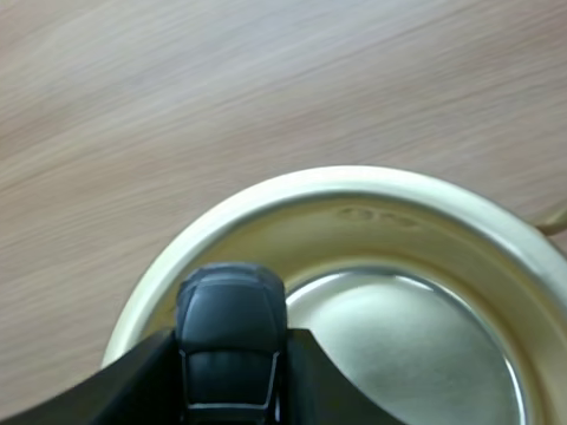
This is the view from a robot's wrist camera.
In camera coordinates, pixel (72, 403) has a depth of 7 cm.
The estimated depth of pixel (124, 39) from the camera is 30 cm.
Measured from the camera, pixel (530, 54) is 21 cm away.
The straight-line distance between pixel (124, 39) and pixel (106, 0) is 4 cm.
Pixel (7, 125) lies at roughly 31 cm from the camera.
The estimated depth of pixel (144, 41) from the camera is 29 cm.
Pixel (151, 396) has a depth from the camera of 9 cm.
